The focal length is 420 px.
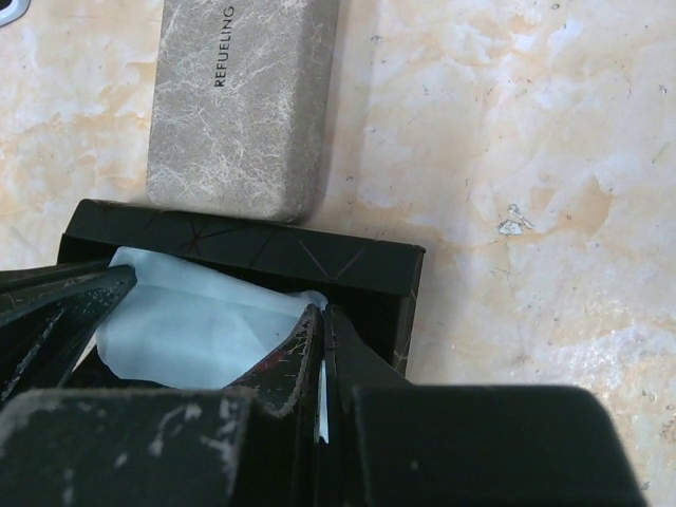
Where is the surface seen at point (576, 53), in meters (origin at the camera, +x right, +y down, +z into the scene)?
(0.087, -0.075, 0.150)

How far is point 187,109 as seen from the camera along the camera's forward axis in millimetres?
164

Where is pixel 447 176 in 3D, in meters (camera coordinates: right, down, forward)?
(0.044, -0.032, 0.165)

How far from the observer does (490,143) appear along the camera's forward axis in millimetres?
159

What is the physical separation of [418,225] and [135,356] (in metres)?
0.141

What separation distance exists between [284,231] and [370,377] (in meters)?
0.085

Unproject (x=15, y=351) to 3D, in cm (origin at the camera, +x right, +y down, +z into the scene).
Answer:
(-11.9, 3.5, 15.1)

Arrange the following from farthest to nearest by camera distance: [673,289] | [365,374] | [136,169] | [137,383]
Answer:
1. [136,169]
2. [137,383]
3. [673,289]
4. [365,374]

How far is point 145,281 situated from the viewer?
0.193 m

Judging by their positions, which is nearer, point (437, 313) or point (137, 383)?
point (437, 313)

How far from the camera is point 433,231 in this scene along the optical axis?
166 millimetres

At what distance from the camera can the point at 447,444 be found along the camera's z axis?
0.031 metres

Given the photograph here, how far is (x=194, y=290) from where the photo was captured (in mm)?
185

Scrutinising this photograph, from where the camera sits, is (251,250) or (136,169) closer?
(251,250)

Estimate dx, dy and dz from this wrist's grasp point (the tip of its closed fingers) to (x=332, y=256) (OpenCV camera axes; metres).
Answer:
(0.002, -0.020, 0.000)

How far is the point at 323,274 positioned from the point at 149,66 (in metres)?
0.155

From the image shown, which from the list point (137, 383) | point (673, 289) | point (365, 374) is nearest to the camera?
point (365, 374)

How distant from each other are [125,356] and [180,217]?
0.073m

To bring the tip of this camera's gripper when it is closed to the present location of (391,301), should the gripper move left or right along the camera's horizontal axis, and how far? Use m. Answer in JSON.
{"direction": "right", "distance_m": 0.022}

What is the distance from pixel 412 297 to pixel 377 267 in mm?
17

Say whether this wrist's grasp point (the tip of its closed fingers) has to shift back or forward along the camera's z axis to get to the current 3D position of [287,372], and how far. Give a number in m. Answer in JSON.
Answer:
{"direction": "back", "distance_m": 0.063}

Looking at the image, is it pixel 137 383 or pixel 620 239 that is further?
pixel 137 383

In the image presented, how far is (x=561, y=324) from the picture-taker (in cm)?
15.1

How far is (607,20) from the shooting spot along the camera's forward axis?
0.147 meters

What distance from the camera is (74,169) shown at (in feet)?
0.753

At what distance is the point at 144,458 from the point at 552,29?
184 mm

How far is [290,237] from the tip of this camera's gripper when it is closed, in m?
0.032
